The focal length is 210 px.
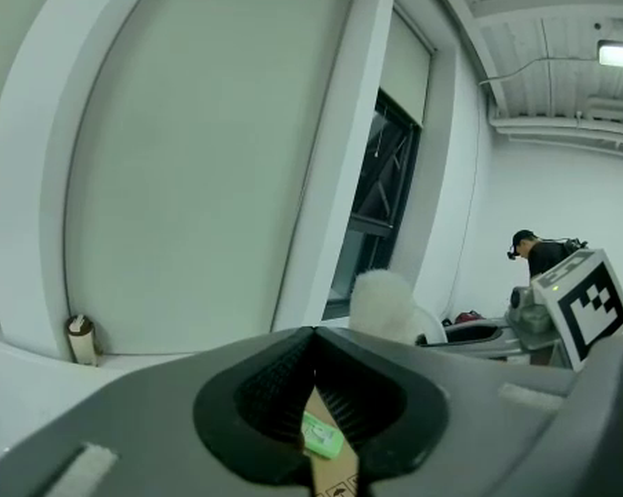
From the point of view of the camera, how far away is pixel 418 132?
1249mm

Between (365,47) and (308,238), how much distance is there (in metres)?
0.826

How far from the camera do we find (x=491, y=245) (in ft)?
6.434

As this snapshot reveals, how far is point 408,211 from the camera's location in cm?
135.0

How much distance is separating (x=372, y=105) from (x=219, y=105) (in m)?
0.564

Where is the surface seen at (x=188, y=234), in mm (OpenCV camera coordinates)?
(-408, -40, 631)

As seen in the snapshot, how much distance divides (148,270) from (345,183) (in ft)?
2.420

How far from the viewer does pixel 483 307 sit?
6.557 ft

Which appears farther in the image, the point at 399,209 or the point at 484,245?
the point at 484,245

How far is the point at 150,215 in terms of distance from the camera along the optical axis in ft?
1.789

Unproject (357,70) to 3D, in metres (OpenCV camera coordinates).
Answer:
(0.179, -0.692, 0.631)

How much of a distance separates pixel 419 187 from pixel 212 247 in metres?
1.302

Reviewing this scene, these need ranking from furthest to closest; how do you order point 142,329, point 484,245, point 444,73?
point 484,245 → point 444,73 → point 142,329

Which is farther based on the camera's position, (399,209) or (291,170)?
(399,209)

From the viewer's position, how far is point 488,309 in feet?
6.397

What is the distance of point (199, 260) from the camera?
67.6 cm

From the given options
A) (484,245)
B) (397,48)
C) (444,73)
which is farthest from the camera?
(484,245)

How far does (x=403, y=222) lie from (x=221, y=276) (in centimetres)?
120.9

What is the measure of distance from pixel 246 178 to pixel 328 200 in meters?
0.305

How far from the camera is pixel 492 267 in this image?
6.377 feet

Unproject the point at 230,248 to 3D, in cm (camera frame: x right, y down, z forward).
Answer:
(-29.3, 0.3, 73.0)

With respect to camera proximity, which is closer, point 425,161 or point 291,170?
point 291,170

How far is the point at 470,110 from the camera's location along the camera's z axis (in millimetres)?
1233
